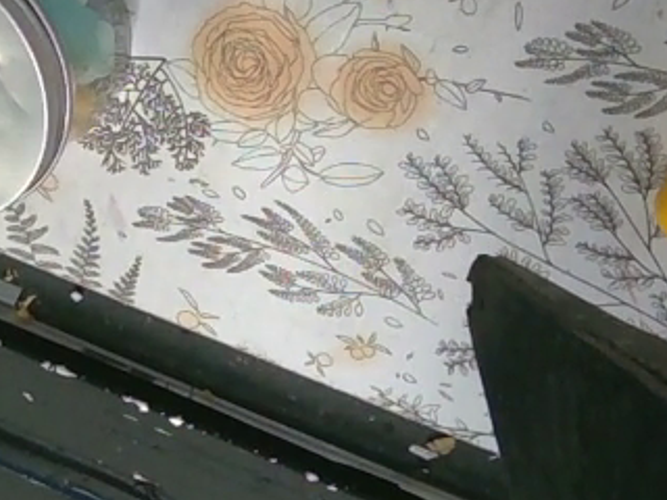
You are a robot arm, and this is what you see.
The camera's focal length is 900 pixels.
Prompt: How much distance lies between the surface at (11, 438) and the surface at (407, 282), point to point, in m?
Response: About 0.190 meters

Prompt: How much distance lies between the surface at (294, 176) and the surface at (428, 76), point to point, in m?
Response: About 0.056 meters

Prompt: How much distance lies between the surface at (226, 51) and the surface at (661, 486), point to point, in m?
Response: About 0.222 meters

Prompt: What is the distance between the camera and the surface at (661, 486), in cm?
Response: About 9.2 centimeters

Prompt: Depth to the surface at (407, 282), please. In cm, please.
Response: About 31.6 centimeters

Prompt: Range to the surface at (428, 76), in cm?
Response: About 28.1 centimeters

